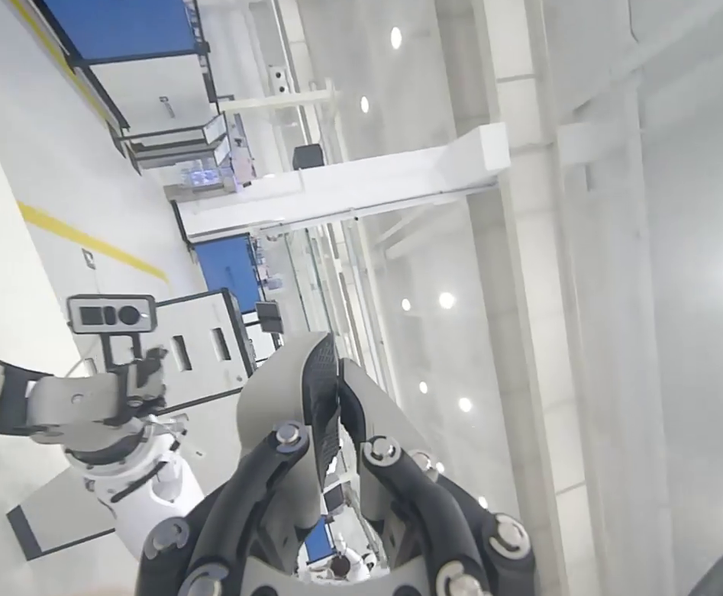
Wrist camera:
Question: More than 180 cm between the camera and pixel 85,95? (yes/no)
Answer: yes

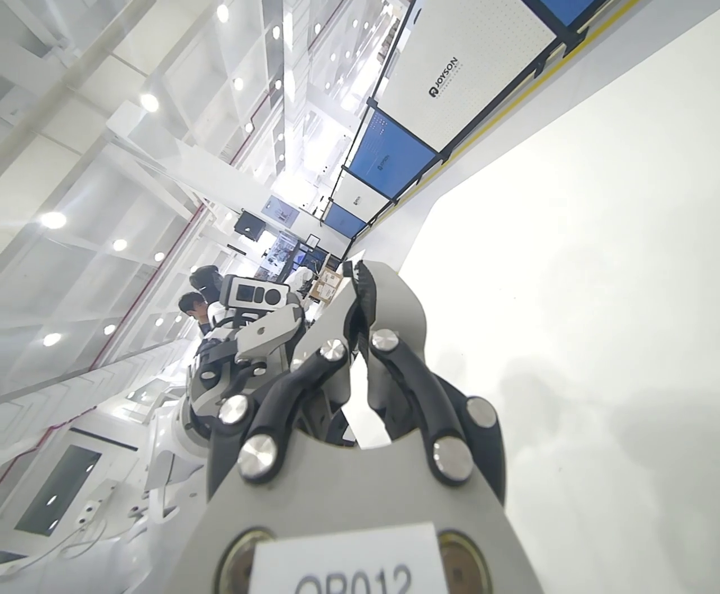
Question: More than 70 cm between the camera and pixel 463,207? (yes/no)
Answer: no

